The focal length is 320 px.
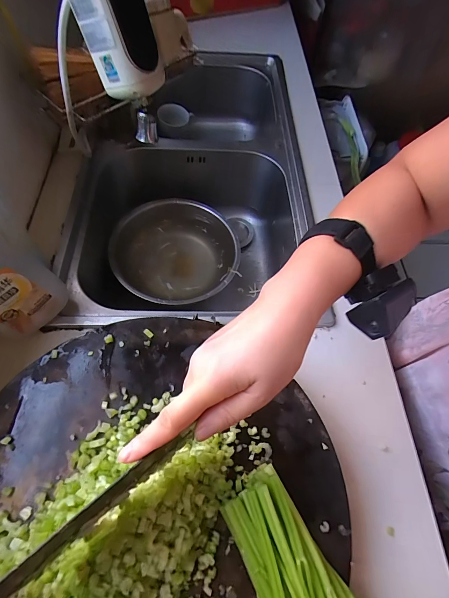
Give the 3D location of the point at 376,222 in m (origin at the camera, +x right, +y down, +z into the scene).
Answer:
(0.126, -0.063, 0.263)

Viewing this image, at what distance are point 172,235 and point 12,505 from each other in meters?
0.529

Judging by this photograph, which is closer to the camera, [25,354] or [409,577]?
[409,577]

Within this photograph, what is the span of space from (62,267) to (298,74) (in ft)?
2.126

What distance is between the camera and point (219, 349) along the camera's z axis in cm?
22.6

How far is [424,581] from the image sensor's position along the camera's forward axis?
0.317 m

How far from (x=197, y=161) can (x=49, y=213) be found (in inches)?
12.29

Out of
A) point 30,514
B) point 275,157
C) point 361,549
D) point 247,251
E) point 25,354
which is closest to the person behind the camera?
point 30,514

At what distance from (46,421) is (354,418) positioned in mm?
363

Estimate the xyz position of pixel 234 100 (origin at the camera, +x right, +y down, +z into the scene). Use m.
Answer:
(0.028, -0.535, 0.852)

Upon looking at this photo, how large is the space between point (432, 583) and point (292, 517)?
6.83 inches

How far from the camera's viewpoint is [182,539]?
27.1 centimetres

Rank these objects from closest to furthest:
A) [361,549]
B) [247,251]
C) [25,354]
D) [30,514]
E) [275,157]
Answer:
[30,514] < [361,549] < [25,354] < [275,157] < [247,251]

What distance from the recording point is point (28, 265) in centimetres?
38.8

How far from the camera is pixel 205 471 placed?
31.2cm

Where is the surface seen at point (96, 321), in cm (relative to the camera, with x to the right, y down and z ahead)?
(-17.7, 3.2, 44.0)

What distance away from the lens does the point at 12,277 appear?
35.4cm

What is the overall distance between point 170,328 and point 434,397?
349mm

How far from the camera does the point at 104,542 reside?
25.7cm

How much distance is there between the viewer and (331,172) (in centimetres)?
61.3

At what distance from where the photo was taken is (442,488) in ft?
1.425

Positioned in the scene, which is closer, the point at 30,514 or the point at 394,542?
the point at 30,514
